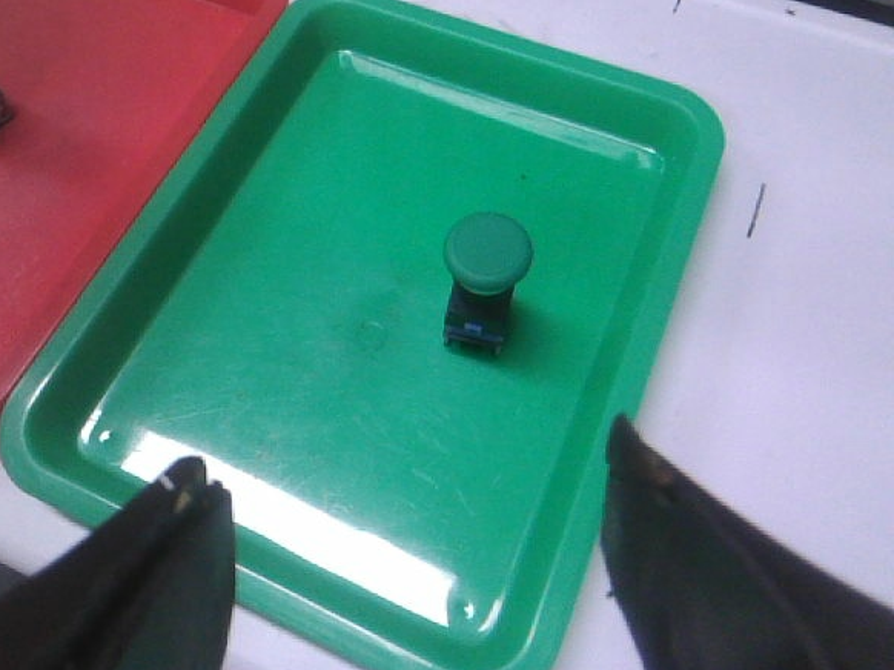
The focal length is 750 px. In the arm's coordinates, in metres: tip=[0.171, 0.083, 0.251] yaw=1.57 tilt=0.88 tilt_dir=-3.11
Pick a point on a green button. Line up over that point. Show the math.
Green button: at (489, 248)
Going straight down, the gripper lands at: (436, 647)
Gap right in the picture ≈ 0.028 m
Gap up in the picture ≈ 0.146 m
Picture right, in the arm's axes = (cos(yaw), sin(yaw)) = (cos(1.57), sin(1.57)) = (0.001, 1.000)
Picture up, in the arm's axes = (-sin(yaw), cos(yaw)) = (-1.000, 0.001)
Move = gap right × picture right + gap up × picture up = 0.028 × (0.001, 1.000) + 0.146 × (-1.000, 0.001) = (-0.146, 0.028) m
Goal = tip + move = (0.171, 0.083) + (-0.146, 0.028) = (0.025, 0.111) m
Distance to move = √((-0.146)² + 0.028²) = 0.149 m
Lined up before the move (within 0.02 m)? 0.149 ≥ 0.02, so no
